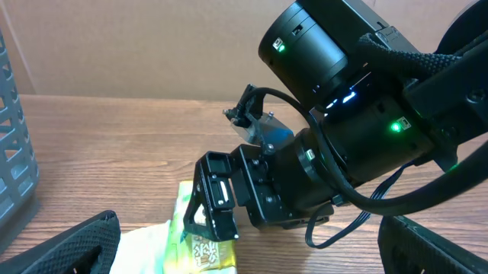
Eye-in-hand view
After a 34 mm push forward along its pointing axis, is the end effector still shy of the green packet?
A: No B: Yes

B: Yes

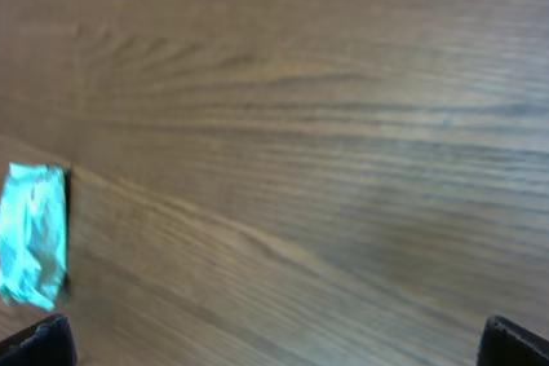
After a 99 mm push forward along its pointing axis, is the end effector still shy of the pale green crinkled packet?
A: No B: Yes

B: Yes

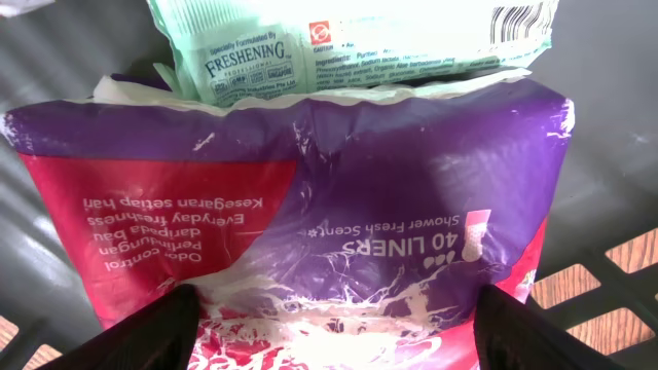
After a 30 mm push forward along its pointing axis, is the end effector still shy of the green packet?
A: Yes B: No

B: No

